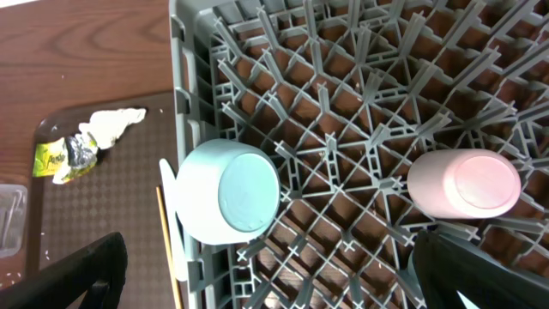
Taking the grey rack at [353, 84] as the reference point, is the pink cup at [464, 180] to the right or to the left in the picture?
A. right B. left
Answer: A. right
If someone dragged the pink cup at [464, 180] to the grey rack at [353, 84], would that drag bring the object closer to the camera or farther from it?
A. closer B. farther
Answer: B. farther
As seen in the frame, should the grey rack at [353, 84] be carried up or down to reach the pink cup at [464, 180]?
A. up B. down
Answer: B. down
